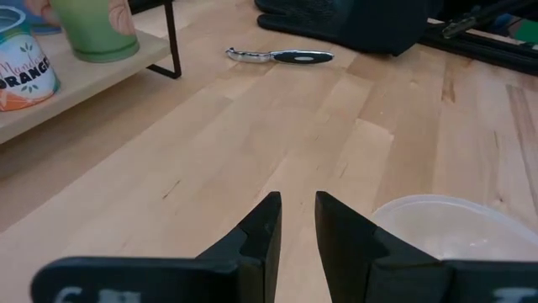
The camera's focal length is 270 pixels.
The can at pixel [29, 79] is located 23.9 centimeters from the end effector's fingertips.
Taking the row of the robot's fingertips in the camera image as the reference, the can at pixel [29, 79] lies above it.
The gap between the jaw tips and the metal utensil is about 33.6 centimeters.
